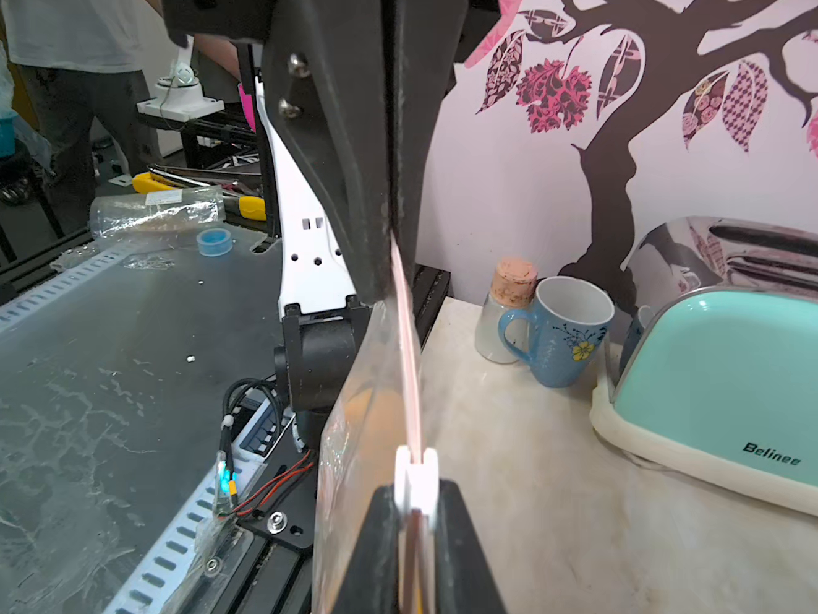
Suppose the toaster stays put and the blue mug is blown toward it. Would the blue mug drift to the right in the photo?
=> Yes.
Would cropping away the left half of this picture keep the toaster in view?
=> Yes.
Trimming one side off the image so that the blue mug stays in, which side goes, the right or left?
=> Left.
